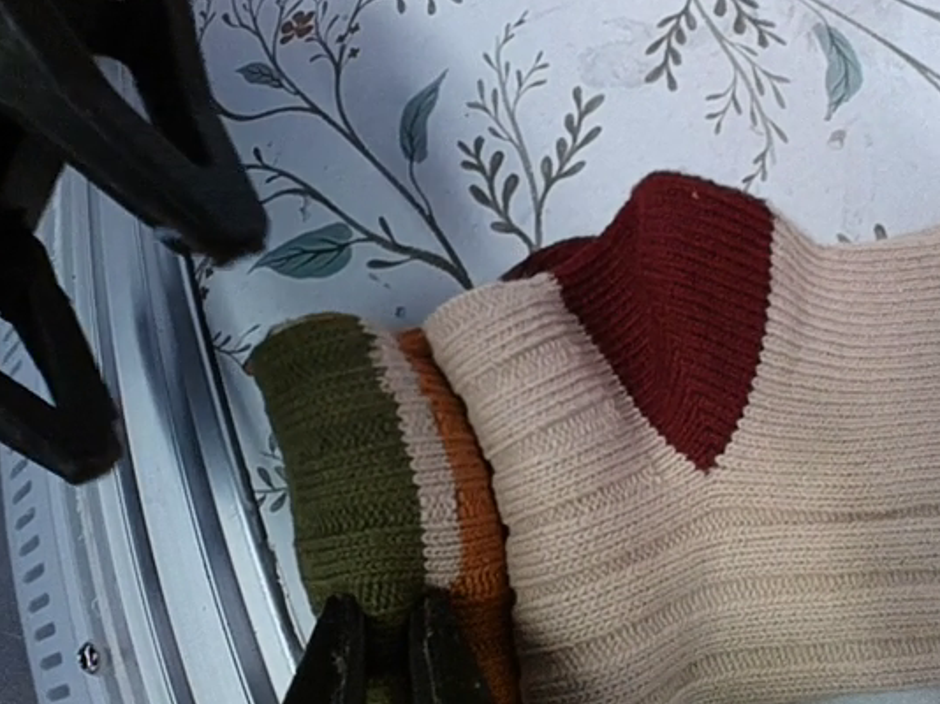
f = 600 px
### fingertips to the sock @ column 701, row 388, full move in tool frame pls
Your fingertips get to the sock @ column 701, row 388 if you move the hand 1.9 in to the right, 1.6 in up and 0.3 in forward.

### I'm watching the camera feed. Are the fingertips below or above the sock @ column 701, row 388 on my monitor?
The fingertips appear below the sock @ column 701, row 388 in the photo.

